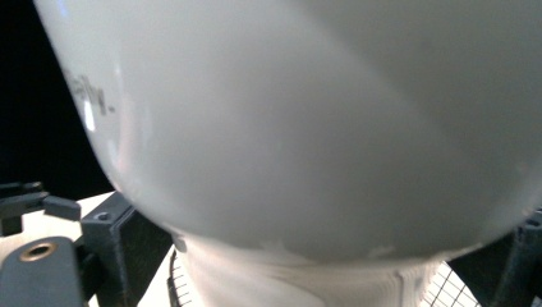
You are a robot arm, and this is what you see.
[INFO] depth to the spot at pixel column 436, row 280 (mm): 364
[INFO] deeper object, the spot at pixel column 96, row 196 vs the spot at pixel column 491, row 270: spot at pixel column 96, row 196
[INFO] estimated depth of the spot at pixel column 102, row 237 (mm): 62
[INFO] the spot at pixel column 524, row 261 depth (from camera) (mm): 61
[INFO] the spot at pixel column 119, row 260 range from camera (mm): 63
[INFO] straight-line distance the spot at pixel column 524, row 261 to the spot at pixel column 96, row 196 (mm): 548
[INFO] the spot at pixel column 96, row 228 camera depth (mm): 61
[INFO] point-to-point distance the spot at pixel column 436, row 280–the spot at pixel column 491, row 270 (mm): 368
